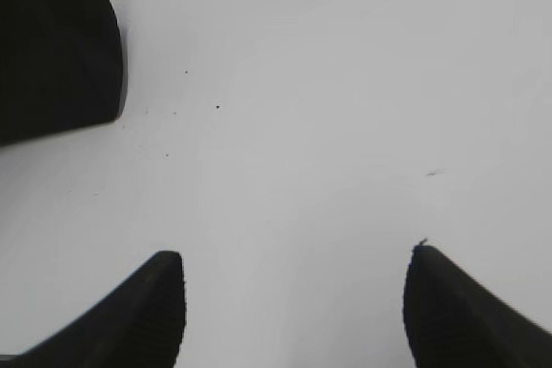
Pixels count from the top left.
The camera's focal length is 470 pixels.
1. how much further forward from the fingertips to the black fabric at pixel (x=57, y=51)
Around 0.320 m
2. What planar nudge makes the fingers point straight at the black fabric at pixel (x=57, y=51)?
Left by 0.197 m, up by 0.014 m
